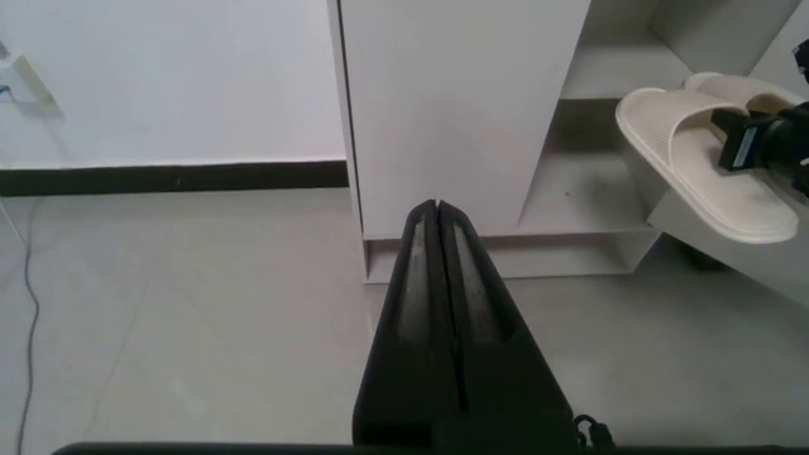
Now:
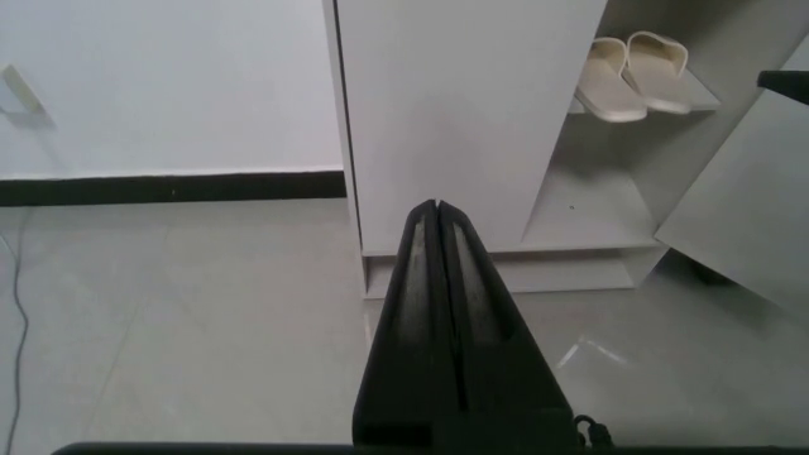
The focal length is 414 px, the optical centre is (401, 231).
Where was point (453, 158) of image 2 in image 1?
[450, 142]
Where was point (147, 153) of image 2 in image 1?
[152, 143]
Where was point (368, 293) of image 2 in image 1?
[369, 278]
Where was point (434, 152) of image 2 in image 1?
[431, 135]
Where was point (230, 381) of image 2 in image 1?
[235, 362]
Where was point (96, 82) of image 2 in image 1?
[104, 73]
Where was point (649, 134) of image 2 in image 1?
hidden
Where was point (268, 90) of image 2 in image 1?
[271, 80]
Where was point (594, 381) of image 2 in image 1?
[589, 362]
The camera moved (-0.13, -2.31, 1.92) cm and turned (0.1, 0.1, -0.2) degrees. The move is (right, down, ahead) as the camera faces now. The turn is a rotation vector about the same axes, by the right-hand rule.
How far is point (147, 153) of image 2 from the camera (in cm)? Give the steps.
In image 1: (152, 143)
Lens distortion: small
Corrected for the turn = (152, 143) rotated by (-0.1, -0.1, 0.2) degrees = (151, 143)
Disparity in y = 143 - 153 = -10 px
Pixels from centre = 143 - 231 = -88 px
Depth = (focal length × move down - pixels from centre × move ahead) / disparity = (414 × (-2.31) - (-88) × 1.92) / (-10) = (-956.34 - (-168.96)) / (-10) = -787.38 / (-10) = 78.7 cm
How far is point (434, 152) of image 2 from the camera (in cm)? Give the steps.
In image 1: (431, 135)
Lens distortion: small
Corrected for the turn = (431, 135) rotated by (-0.1, -0.1, 0.2) degrees = (431, 136)
Disparity in y = 136 - 152 = -16 px
Pixels from centre = 136 - 231 = -95 px
Depth = (focal length × move down - pixels from centre × move ahead) / disparity = (414 × (-2.31) - (-95) × 1.92) / (-16) = (-956.34 - (-182.4)) / (-16) = -773.94 / (-16) = 48.4 cm
